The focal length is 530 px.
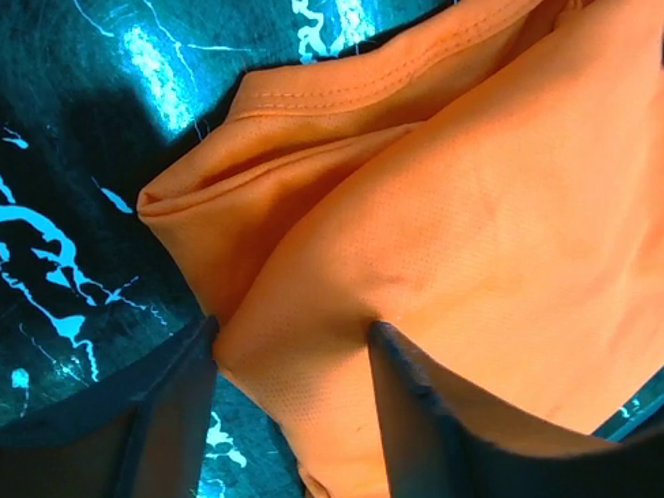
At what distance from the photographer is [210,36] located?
13.9cm

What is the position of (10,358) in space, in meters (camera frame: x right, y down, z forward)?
(-0.091, 0.031, 0.143)

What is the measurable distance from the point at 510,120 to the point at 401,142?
0.033 metres

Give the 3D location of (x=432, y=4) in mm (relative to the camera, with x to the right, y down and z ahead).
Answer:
(31, -76, 169)

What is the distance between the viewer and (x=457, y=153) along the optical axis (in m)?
0.152

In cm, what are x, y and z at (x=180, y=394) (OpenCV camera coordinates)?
(-2.9, 2.8, 10.0)

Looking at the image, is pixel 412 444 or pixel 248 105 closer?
pixel 412 444

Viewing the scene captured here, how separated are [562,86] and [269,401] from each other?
127mm

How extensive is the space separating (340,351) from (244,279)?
0.034 m

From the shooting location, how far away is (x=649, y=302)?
25.6 cm

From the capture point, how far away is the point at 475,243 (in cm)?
16.4

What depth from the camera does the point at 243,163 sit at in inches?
5.66

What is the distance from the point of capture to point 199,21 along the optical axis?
0.137 m

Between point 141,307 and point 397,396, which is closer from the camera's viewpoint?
point 397,396

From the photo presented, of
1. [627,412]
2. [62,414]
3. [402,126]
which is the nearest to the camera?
[62,414]

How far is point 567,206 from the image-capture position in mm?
189

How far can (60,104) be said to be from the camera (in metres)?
0.128

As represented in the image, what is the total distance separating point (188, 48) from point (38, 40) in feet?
0.117

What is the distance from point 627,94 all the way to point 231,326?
0.152 m

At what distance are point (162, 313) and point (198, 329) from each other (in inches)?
1.34

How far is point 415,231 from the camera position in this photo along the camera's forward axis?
151 millimetres

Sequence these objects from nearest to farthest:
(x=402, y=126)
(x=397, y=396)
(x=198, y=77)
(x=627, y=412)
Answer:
1. (x=397, y=396)
2. (x=198, y=77)
3. (x=402, y=126)
4. (x=627, y=412)

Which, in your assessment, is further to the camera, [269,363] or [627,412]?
[627,412]
